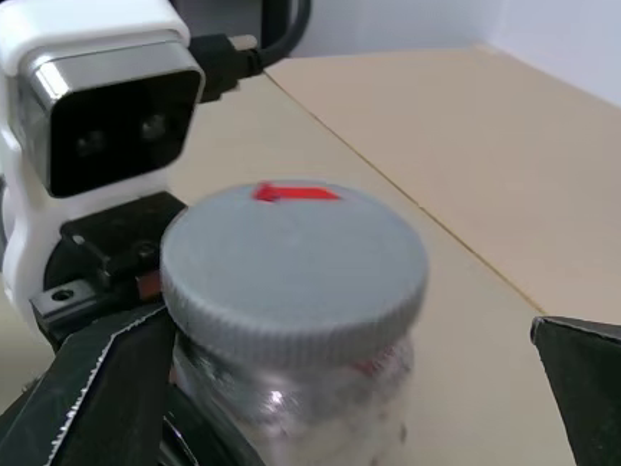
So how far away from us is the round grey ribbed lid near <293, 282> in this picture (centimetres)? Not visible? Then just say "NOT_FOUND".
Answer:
9.4 centimetres
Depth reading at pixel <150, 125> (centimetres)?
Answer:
14.9 centimetres
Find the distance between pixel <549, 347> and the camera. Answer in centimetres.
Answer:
9.5 centimetres
